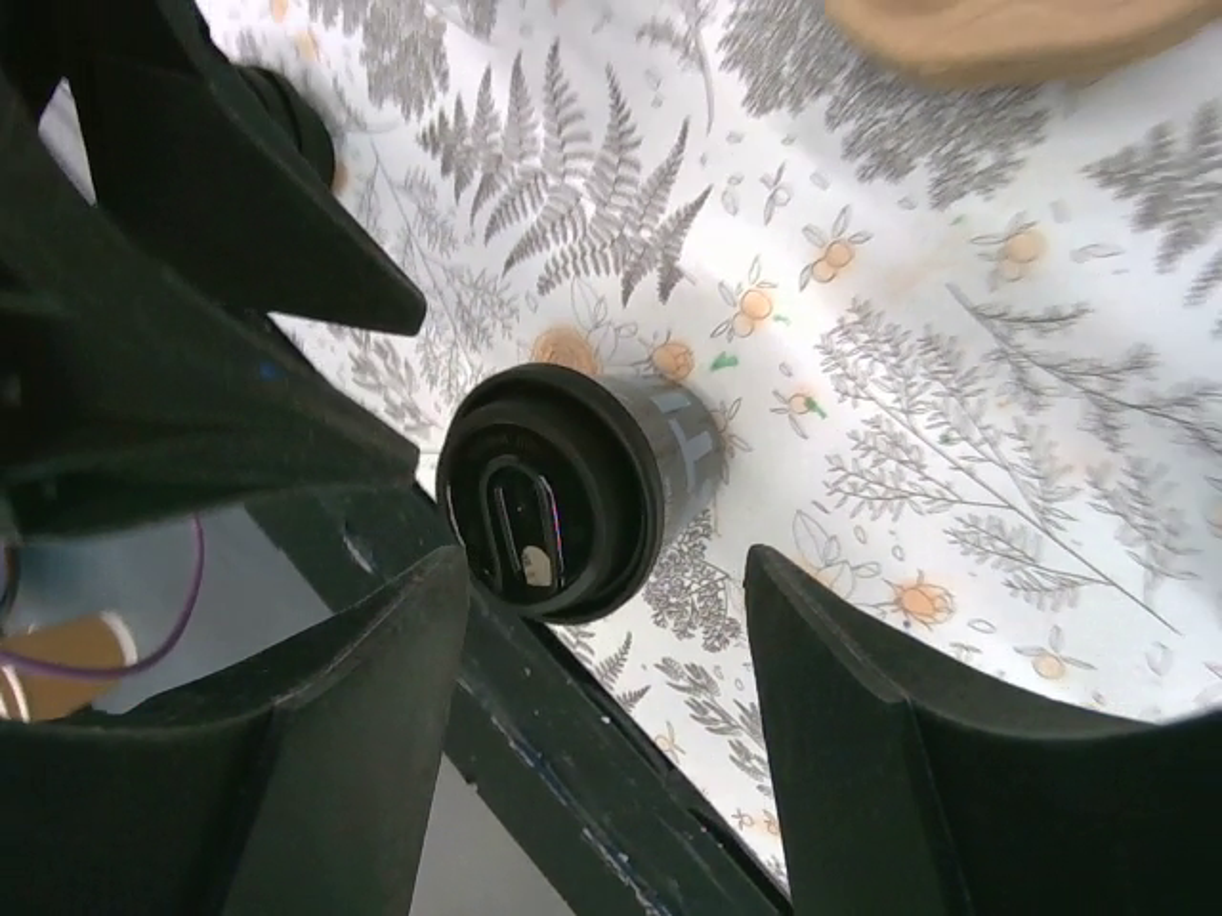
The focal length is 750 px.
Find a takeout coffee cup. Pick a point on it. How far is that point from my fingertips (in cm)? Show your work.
Where the fingertips would meet: at (604, 563), depth ≈ 14.9 cm
Takeout coffee cup: at (569, 472), depth ≈ 23.1 cm
Forward = object depth - fingertip depth = 23.1 - 14.9 = 8.2 cm
Right of the fingertips ≈ -1.1 cm
Down from the fingertips ≈ -1.7 cm
Straight-line distance = √(forward² + right² + down²) = √(8.2² + (-1.1)² + (-1.7)²) = 8.4 cm
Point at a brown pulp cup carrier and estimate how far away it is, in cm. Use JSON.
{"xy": [948, 42], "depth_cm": 18.2}
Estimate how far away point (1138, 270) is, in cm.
23.3
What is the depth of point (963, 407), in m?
0.268
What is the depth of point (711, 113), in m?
0.290
